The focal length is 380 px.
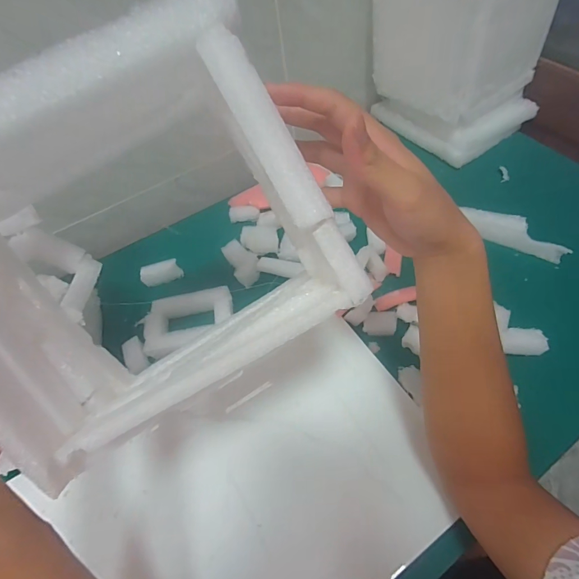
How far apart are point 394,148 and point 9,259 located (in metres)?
0.266

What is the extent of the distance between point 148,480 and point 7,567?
0.662ft

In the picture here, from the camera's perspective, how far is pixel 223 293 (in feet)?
1.732

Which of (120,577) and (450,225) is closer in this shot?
(450,225)

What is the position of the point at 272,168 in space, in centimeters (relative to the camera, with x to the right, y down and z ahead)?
(-0.7, -6.3, 19.7)

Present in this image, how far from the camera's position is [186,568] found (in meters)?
0.368

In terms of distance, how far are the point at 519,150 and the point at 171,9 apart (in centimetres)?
68.7

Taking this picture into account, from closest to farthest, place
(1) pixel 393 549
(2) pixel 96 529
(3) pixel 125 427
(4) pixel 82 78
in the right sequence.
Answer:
1. (4) pixel 82 78
2. (3) pixel 125 427
3. (1) pixel 393 549
4. (2) pixel 96 529

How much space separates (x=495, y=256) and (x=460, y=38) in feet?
1.064

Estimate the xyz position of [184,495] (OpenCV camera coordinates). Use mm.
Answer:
(-105, 213, 406)

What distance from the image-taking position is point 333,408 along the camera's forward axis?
0.430m

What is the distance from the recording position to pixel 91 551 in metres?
0.395

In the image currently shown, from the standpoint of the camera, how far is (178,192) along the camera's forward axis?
0.681 meters

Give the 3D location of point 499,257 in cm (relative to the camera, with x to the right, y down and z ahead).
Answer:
(33.3, -5.0, 56.2)

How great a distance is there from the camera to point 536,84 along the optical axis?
708mm

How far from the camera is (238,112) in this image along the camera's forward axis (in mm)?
193

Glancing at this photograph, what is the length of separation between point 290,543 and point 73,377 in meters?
0.261

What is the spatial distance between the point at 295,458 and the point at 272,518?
0.192 feet

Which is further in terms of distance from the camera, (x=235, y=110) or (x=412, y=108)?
(x=412, y=108)

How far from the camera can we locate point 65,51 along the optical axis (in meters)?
0.185

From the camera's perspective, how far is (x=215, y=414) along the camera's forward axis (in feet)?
1.447

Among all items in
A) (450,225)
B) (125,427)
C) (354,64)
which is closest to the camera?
(125,427)

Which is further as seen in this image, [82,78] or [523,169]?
[523,169]
